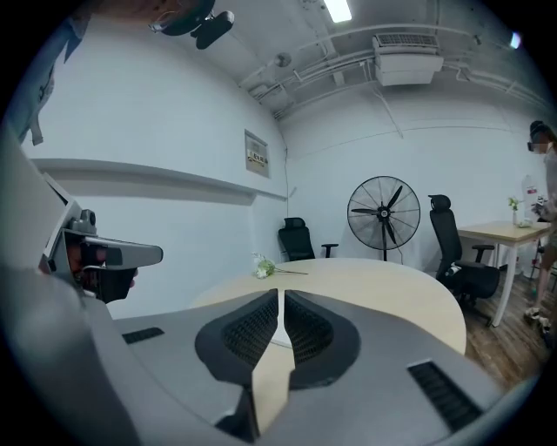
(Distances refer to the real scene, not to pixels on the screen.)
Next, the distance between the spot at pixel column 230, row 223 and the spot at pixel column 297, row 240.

Taking depth into account, the spot at pixel column 230, row 223 and the spot at pixel column 297, row 240 are 0.93 m apart.

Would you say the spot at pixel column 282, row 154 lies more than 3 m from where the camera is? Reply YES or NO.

NO

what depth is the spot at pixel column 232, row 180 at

The camera sees the spot at pixel column 232, row 180 at a depth of 1.16 m.

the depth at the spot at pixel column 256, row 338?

From the viewpoint of this photo, the spot at pixel column 256, row 338 is 0.07 m away.

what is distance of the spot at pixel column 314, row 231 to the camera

Relative to the camera, the spot at pixel column 314, row 231 sits at a depth of 1.94 m.

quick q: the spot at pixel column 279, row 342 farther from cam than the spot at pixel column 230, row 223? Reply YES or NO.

NO

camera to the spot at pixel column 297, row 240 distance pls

Seen from the camera, the spot at pixel column 297, row 240 lies at a depth of 1.80 m.

